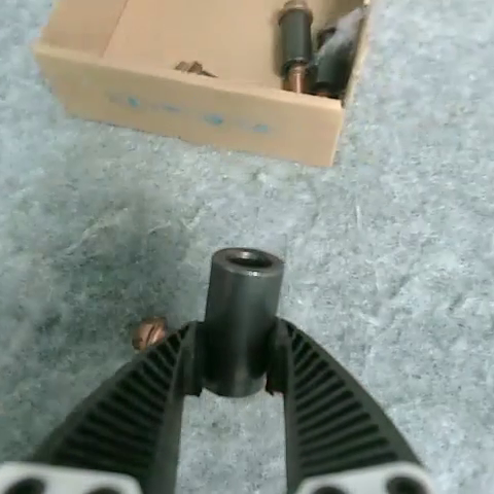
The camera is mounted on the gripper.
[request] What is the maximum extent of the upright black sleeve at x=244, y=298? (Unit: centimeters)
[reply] 4.1 cm
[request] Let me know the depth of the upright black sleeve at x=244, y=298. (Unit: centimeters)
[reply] 12.0 cm
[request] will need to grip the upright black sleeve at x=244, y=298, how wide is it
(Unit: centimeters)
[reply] 1.9 cm
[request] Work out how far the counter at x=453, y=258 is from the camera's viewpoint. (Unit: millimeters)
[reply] 225 mm
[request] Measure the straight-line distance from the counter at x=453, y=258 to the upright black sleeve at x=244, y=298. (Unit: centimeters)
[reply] 14.4 cm
